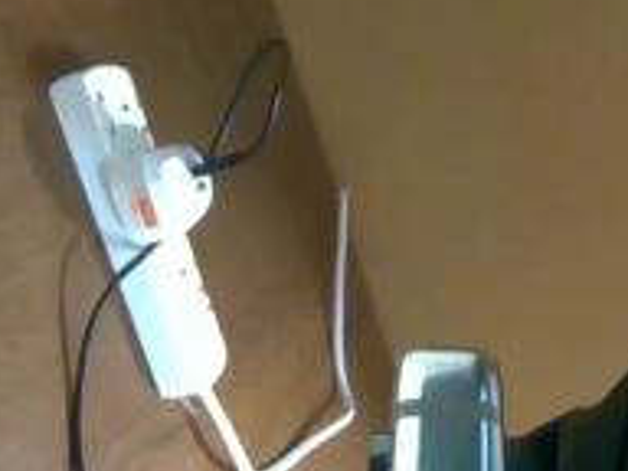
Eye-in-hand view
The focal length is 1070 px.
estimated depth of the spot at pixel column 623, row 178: 943 mm.
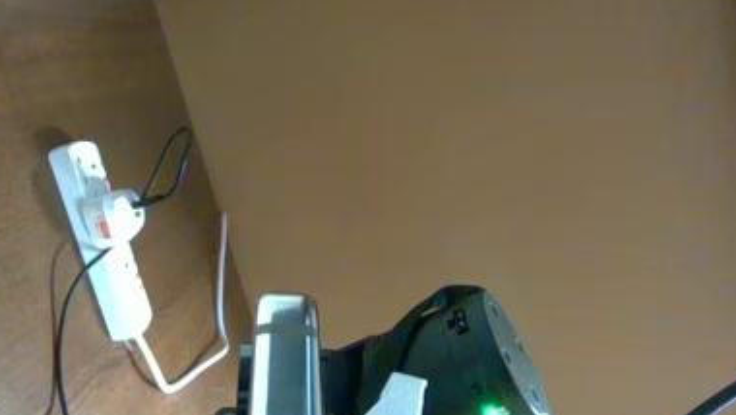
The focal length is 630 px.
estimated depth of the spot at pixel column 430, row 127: 946 mm.
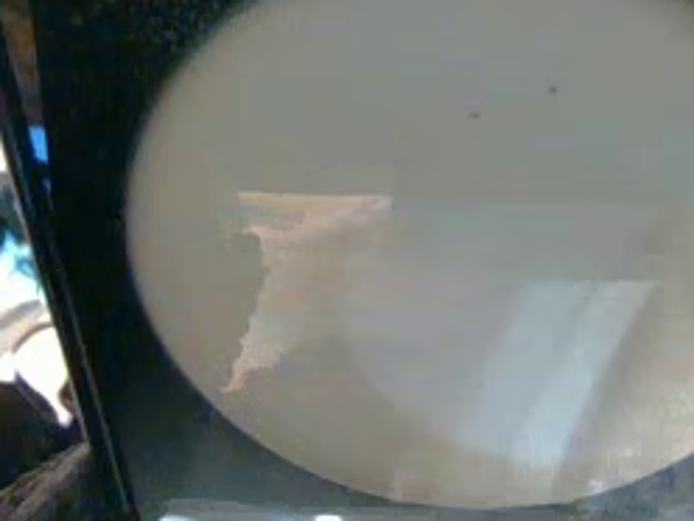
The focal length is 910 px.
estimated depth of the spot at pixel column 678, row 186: 66 mm.
